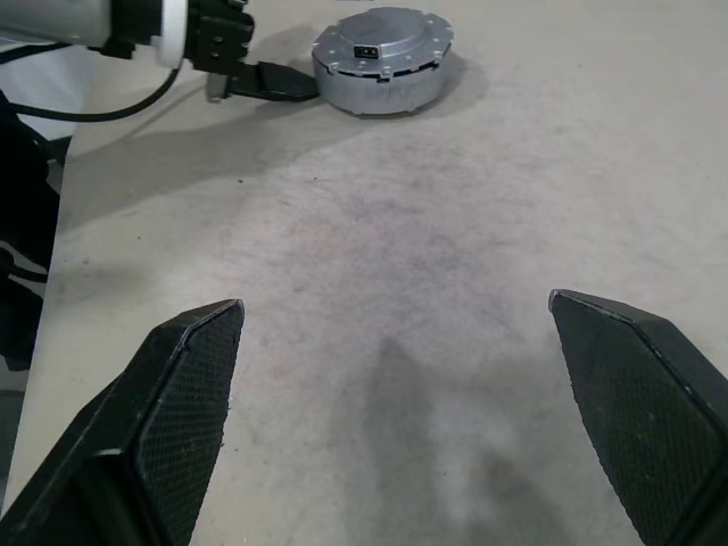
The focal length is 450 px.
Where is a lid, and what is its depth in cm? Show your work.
Location: (393, 27)
Opposite edges: (318, 37), (450, 46)
Span in the image = √((450 - 318)² + (46 - 37)²) = 132 px
Real span ≈ 9.0 cm
Depth = focal length · real span / span in the image = 450 · 9.0 / 132 = 30.7 cm
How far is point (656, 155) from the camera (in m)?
0.26
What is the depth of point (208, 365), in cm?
8.0
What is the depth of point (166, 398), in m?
0.06
